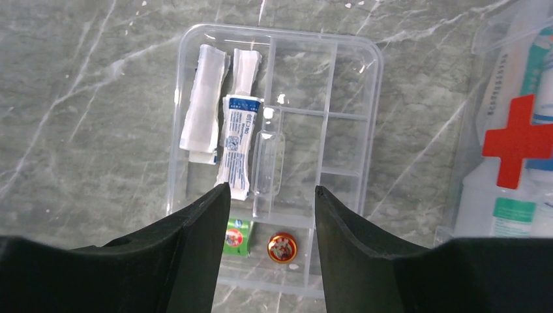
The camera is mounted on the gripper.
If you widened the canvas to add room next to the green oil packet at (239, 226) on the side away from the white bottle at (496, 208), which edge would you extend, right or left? left
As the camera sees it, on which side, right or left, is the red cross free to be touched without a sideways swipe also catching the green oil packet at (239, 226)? right
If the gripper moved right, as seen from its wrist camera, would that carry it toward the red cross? yes
